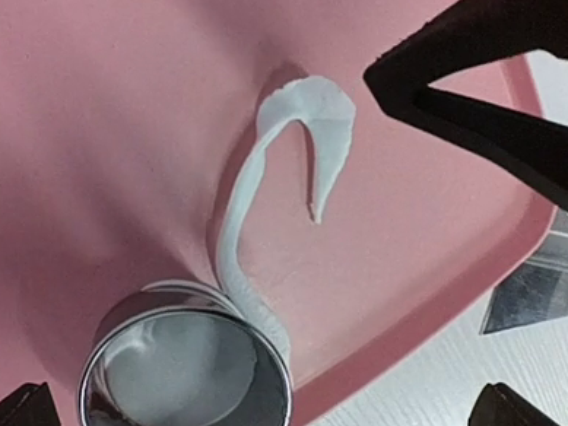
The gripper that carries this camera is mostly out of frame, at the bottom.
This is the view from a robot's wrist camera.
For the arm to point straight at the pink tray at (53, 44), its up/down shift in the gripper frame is 6 cm up.
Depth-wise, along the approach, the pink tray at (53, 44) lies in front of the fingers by 8 cm.
